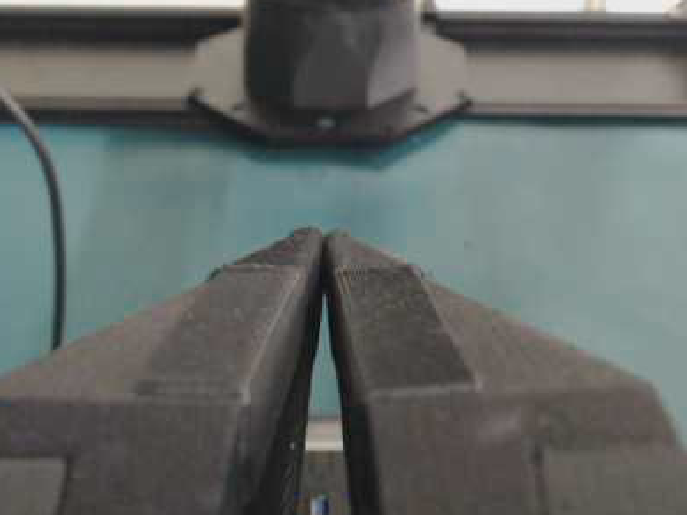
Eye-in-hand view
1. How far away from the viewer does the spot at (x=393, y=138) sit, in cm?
Around 74.8 cm.
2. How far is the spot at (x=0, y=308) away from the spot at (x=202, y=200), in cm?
roughly 14.7 cm
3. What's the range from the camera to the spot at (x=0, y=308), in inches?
23.9 in.
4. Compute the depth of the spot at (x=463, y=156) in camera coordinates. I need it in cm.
Its depth is about 75.0 cm.
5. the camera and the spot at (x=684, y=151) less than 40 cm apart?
no
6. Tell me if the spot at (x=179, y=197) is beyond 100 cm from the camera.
no
